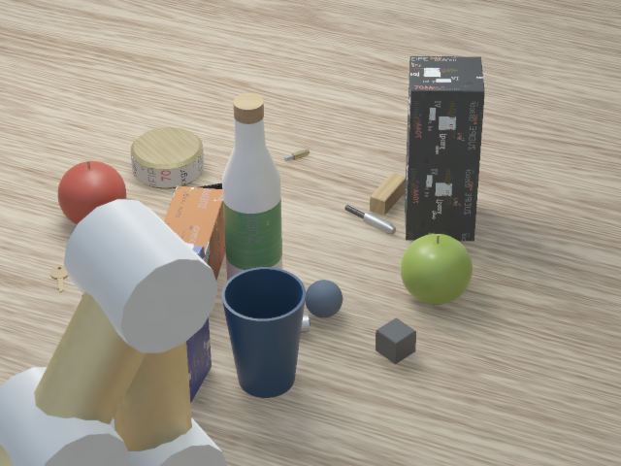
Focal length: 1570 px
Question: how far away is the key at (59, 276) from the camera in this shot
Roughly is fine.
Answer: 1.7 m.

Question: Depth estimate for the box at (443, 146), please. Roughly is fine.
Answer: 1.7 m.

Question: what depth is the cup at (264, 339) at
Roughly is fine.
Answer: 1.5 m.

